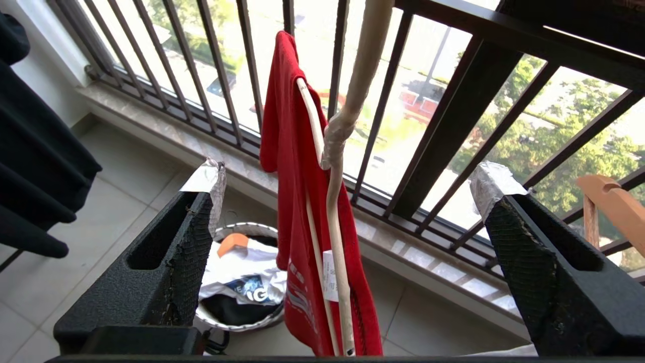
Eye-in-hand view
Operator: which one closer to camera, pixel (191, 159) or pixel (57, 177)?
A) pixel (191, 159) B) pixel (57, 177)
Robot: B
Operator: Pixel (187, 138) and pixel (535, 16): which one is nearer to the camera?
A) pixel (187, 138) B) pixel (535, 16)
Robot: B
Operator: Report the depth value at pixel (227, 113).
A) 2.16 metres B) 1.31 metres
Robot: B
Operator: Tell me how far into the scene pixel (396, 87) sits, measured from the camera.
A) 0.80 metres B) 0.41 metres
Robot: A
